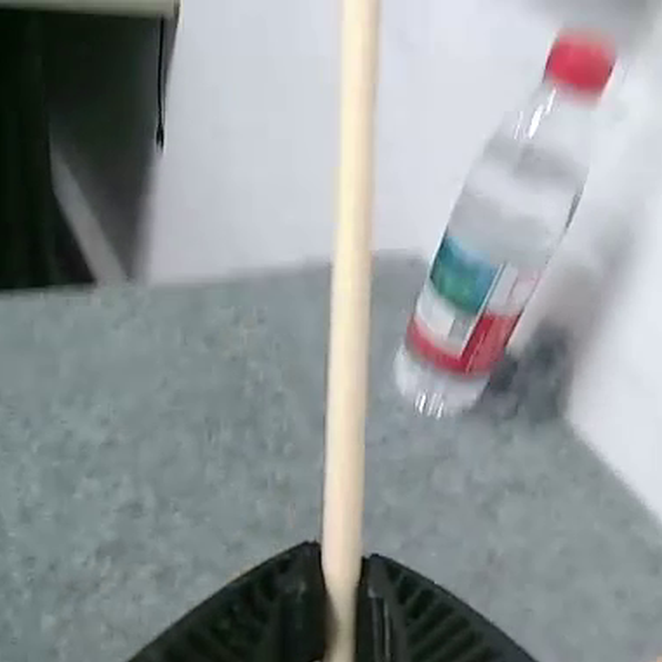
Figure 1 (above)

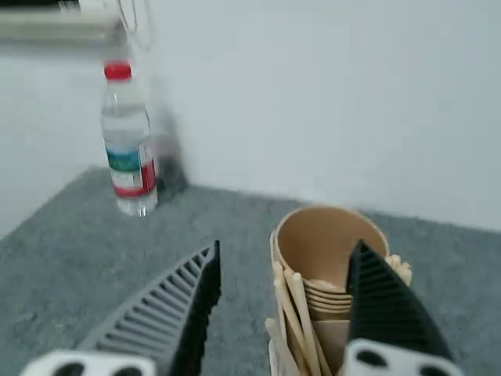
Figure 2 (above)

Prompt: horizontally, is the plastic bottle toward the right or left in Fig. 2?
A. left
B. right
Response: A. left

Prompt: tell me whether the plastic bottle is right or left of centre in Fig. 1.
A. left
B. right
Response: B. right

